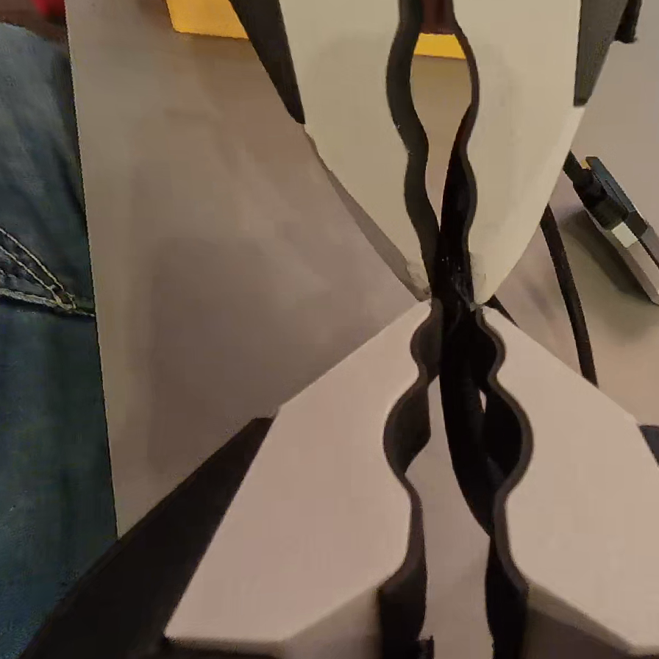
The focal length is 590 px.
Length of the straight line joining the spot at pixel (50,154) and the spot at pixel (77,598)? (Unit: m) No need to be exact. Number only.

0.33

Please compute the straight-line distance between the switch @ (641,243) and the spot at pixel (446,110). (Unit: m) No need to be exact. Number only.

0.17

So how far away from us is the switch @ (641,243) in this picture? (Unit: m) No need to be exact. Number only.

0.28

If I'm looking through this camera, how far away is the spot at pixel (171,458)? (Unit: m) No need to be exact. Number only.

0.25

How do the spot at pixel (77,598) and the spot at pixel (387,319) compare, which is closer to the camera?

spot at pixel (77,598)

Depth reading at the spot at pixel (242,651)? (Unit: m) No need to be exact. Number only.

0.06

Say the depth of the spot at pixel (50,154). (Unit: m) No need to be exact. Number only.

0.36

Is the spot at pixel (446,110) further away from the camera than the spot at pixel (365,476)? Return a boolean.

True

